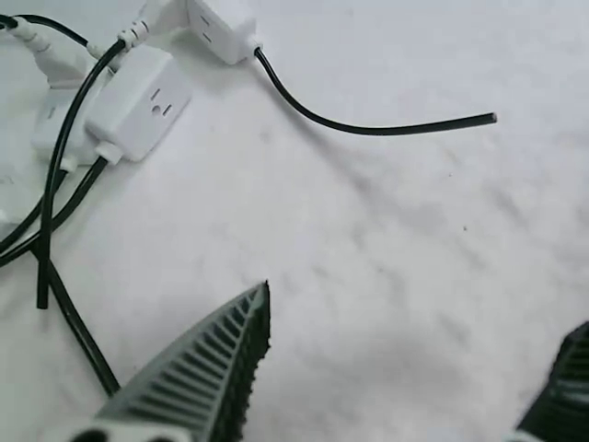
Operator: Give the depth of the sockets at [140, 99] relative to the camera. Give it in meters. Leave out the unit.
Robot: 0.187
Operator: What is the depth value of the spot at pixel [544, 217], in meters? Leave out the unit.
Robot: 0.172
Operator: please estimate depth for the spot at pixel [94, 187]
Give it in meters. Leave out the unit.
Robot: 0.196
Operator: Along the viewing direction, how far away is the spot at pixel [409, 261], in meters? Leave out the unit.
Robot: 0.170
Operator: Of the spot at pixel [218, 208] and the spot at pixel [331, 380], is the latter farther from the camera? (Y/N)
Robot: N
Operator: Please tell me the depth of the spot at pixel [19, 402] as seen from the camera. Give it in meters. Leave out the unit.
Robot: 0.167
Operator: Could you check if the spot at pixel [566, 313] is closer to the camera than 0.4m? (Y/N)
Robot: Y
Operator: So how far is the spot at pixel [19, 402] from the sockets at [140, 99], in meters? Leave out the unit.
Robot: 0.135
